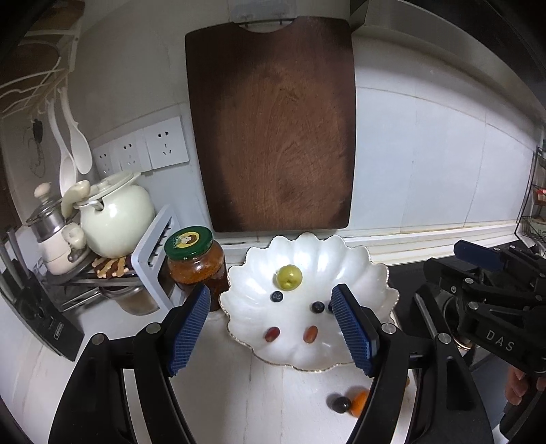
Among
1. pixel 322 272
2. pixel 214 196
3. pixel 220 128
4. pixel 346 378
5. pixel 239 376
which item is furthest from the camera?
pixel 322 272

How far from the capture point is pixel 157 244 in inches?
13.46

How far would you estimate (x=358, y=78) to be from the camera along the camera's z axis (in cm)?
26.1

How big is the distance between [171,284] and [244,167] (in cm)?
24.8

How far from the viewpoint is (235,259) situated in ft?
1.54

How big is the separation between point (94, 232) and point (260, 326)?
0.32 metres

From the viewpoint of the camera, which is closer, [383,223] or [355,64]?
[355,64]

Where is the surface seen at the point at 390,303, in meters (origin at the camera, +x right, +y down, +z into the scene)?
(0.187, 0.111, 0.273)

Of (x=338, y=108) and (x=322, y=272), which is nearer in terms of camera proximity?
(x=338, y=108)

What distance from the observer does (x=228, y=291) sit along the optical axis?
1.085ft

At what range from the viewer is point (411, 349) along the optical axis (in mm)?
61

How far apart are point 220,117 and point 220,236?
10.18 inches

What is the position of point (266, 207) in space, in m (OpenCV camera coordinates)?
(-0.007, -0.045, 0.377)

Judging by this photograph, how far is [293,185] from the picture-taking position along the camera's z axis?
13.85 inches

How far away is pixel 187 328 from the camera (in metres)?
0.08

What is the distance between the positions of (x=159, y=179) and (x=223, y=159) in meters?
0.16

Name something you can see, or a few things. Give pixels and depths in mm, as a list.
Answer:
- dark wooden cutting board [273,123]: 295 mm
- white counter [239,393]: 237 mm

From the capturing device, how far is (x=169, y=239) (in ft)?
1.05
